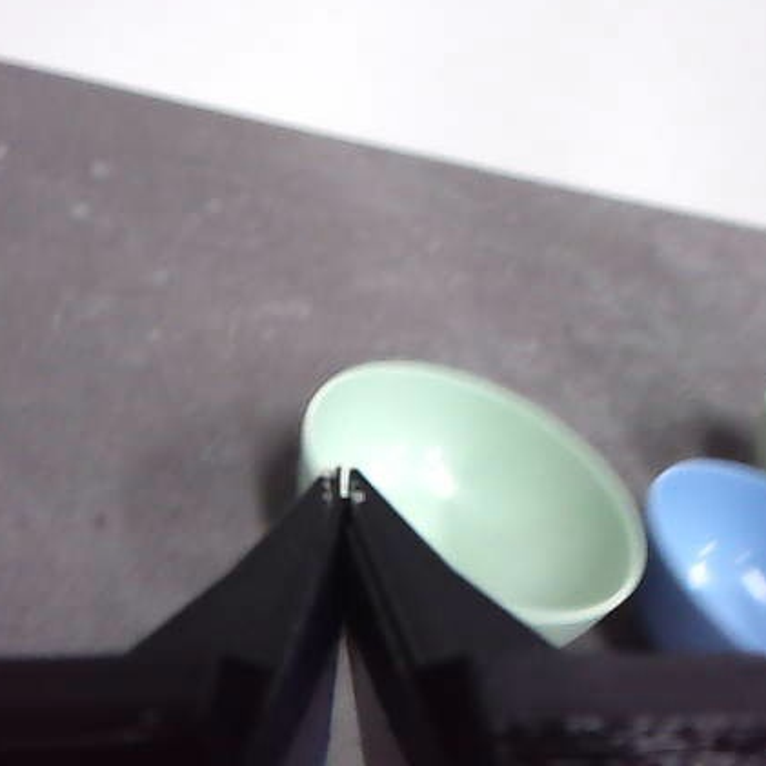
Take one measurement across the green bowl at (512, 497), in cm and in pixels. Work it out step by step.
True span ≈ 13.4 cm
Edges: (324, 386), (635, 581)
Apparent span = √((635 - 324)² + (581 - 386)²) = 367 px
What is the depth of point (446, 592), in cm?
9.1
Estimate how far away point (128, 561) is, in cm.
29.9
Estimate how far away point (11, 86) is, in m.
0.66
